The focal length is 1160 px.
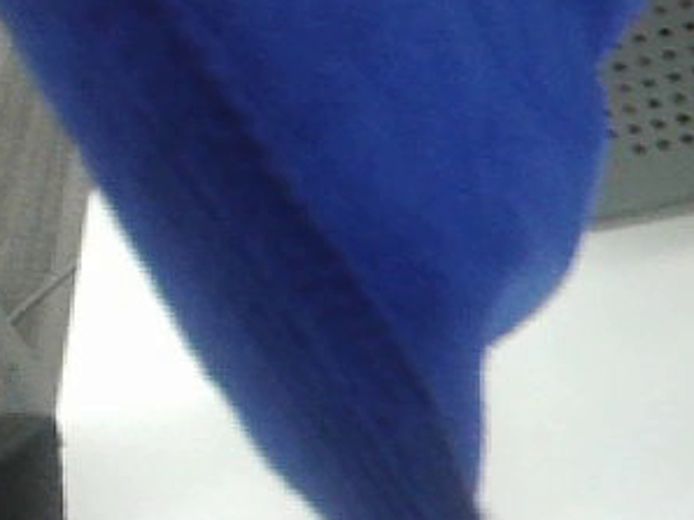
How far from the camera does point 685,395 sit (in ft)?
1.142

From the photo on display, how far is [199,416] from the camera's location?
0.418 metres

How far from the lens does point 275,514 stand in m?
0.373

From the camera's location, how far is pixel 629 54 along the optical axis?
40.1 centimetres

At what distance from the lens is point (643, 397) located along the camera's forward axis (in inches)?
13.90

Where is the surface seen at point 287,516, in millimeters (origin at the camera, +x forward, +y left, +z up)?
(371, 18, -80)

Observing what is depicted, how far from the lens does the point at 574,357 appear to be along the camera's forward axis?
1.230 feet

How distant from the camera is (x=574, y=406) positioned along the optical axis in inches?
14.16

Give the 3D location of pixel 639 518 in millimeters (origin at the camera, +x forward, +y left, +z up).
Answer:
(322, -81, -71)

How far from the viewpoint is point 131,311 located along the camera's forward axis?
48.0 cm

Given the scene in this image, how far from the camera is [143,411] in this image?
0.431 metres

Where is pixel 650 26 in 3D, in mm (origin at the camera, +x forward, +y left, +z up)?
(394, -105, 80)
